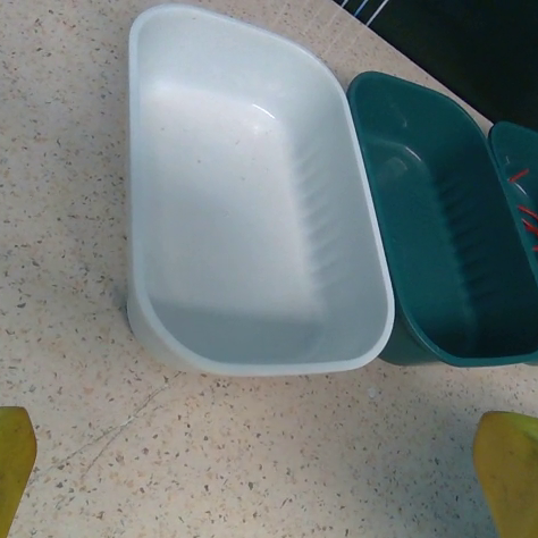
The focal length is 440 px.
What forward distance along the approach axis separates the fingertips from the white plastic tub at (260, 278)?
A: 0.210 m B: 0.392 m C: 0.113 m
Answer:
A
what sideways move puts the gripper in line with the white plastic tub at (260, 278) in metres?
Answer:
0.005 m right
